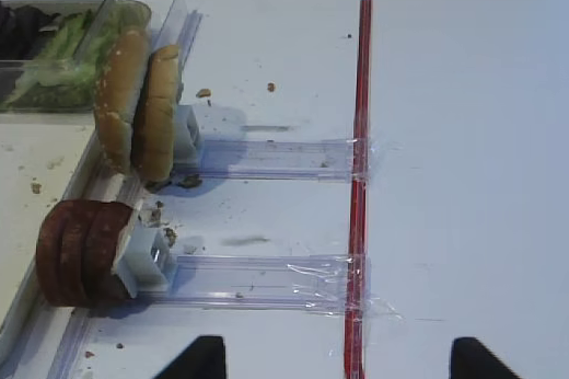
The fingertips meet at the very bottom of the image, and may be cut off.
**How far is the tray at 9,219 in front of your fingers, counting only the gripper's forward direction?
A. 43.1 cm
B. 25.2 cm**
B.

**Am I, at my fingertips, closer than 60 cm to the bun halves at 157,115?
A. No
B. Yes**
B.

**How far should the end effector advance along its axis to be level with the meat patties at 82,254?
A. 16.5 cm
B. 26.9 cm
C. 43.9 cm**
A.

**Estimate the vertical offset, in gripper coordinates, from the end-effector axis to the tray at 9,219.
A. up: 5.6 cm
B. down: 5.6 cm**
B.

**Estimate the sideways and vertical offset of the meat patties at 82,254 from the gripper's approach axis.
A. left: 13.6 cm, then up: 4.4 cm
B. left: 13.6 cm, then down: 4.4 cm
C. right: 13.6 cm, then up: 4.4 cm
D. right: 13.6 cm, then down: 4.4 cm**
B.

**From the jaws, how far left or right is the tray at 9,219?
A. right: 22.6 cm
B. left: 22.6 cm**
B.

